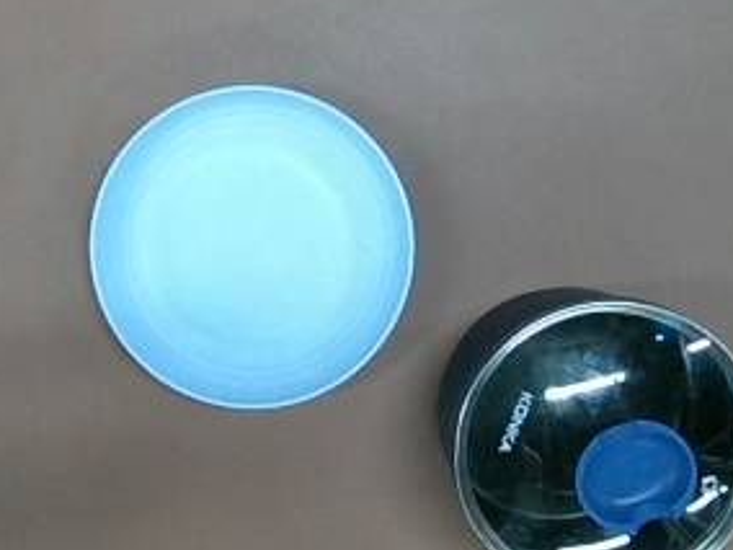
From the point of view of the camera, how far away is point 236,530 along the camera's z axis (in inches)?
25.60

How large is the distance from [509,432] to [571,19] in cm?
26.0

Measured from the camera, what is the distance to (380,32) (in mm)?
628

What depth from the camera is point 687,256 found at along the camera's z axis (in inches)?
25.94

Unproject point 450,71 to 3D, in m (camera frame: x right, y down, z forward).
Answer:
(0.051, -0.127, 0.634)

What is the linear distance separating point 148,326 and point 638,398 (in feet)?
0.953

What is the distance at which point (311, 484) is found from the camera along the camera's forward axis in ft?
2.140

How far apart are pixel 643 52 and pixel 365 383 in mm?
269

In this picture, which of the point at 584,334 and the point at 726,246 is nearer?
the point at 584,334

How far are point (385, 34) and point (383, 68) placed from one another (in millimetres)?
21

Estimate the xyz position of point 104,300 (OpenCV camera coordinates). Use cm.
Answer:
(-16.3, 1.6, 60.7)

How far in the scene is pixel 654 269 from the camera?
25.91 inches

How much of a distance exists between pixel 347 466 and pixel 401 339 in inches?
3.53

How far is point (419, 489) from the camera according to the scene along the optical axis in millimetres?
659

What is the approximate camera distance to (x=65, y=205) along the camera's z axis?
2.026ft

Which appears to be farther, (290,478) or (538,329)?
(290,478)

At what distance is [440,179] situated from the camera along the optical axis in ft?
2.100

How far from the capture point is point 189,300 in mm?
630

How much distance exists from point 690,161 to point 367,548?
1.051ft

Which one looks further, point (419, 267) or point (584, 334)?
point (419, 267)

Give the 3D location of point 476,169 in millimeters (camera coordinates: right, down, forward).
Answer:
(67, -67, 641)
